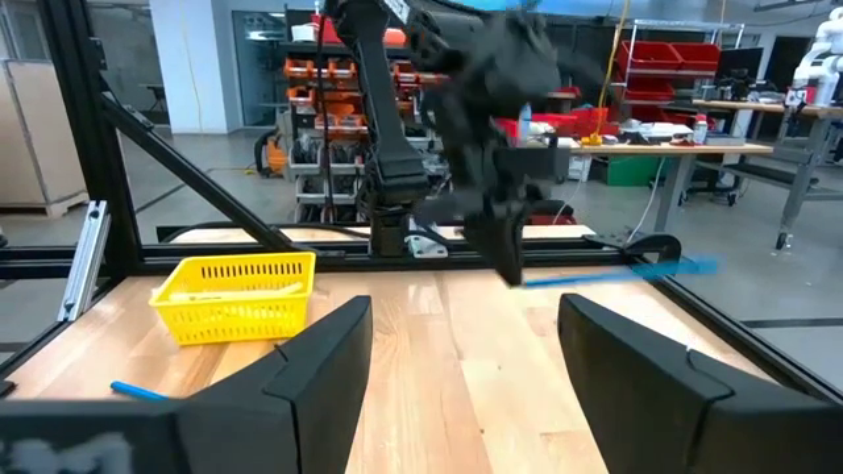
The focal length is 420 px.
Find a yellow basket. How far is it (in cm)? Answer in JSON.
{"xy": [244, 317], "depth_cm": 43.3}
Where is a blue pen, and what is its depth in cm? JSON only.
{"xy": [121, 387], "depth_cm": 36.6}
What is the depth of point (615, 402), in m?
0.079
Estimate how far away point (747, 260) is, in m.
2.890
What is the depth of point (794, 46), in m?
4.219
